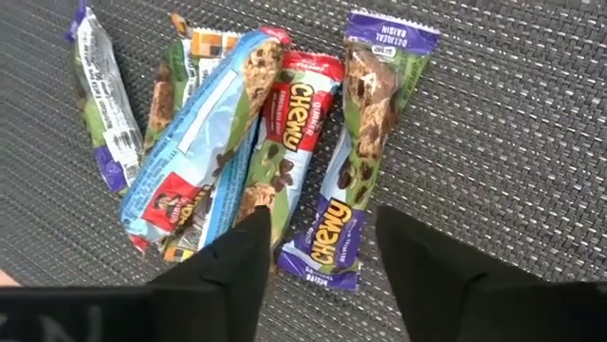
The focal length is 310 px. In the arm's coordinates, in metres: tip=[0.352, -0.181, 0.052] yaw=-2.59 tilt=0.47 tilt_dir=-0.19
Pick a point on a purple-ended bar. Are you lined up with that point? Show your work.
Purple-ended bar: at (365, 142)
Where the gripper would land: (347, 209)
Error right in the image ≈ 0.008 m
Error up in the image ≈ 0.029 m
Image right, in the arm's axes = (cos(yaw), sin(yaw)) = (cos(-2.59), sin(-2.59)) = (-0.852, -0.524)
Image up, in the arm's axes = (-sin(yaw), cos(yaw)) = (0.524, -0.852)
Move = error right × image right + error up × image up = 0.008 × (-0.852, -0.524) + 0.029 × (0.524, -0.852) = (0.008, -0.029) m
New position = tip + move = (0.352, -0.181) + (0.008, -0.029) = (0.360, -0.210) m
Distance to move = √(0.008² + (-0.029)²) = 0.030 m
Lined up (within 0.02 m)? 0.030 ≥ 0.02, so no
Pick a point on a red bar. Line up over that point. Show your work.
Red bar: at (289, 142)
Where the gripper would land: (347, 209)
Error right in the image ≈ -0.031 m
Error up in the image ≈ 0.030 m
Image right, in the arm's axes = (cos(yaw), sin(yaw)) = (cos(-2.59), sin(-2.59)) = (-0.852, -0.524)
Image up, in the arm's axes = (-sin(yaw), cos(yaw)) = (0.524, -0.852)
Move = error right × image right + error up × image up = -0.031 × (-0.852, -0.524) + 0.030 × (0.524, -0.852) = (0.042, -0.009) m
New position = tip + move = (0.352, -0.181) + (0.042, -0.009) = (0.394, -0.190) m
Distance to move = √(0.042² + (-0.009)²) = 0.043 m
Lined up before the move (within 0.02 m)? 0.043 ≥ 0.02, so no
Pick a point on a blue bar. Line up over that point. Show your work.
Blue bar: at (199, 152)
Where the gripper would land: (347, 209)
Error right in the image ≈ -0.066 m
Error up in the image ≈ 0.024 m
Image right, in the arm's axes = (cos(yaw), sin(yaw)) = (cos(-2.59), sin(-2.59)) = (-0.852, -0.524)
Image up, in the arm's axes = (-sin(yaw), cos(yaw)) = (0.524, -0.852)
Move = error right × image right + error up × image up = -0.066 × (-0.852, -0.524) + 0.024 × (0.524, -0.852) = (0.069, 0.014) m
New position = tip + move = (0.352, -0.181) + (0.069, 0.014) = (0.421, -0.167) m
Distance to move = √(0.069² + 0.014²) = 0.070 m
Lined up before the move (within 0.02 m)? 0.070 ≥ 0.02, so no
